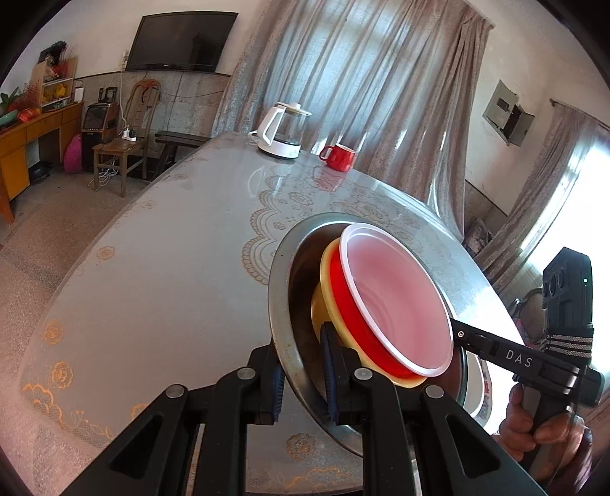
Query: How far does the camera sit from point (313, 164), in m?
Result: 0.743 meters.
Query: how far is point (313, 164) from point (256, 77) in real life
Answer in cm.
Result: 136.2 centimeters.
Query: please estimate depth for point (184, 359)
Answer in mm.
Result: 175 millimeters.
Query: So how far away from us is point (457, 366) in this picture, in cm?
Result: 14.2 centimeters.
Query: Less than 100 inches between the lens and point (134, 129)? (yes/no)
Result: Yes.
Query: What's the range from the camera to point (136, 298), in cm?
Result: 19.4 centimeters.
